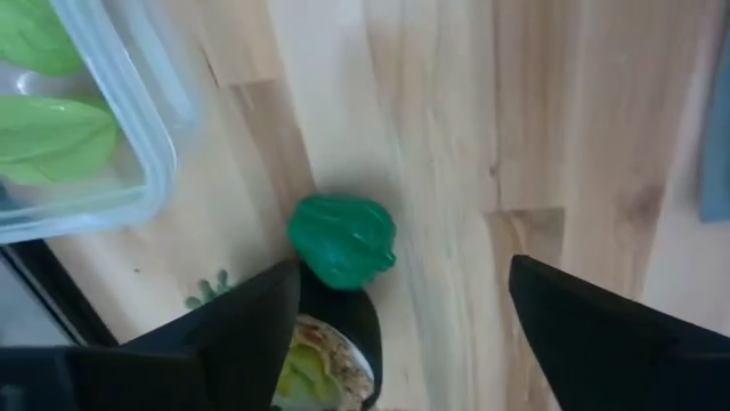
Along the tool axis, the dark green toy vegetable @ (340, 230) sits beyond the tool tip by 0.07 m.
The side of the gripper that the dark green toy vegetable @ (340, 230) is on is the left.
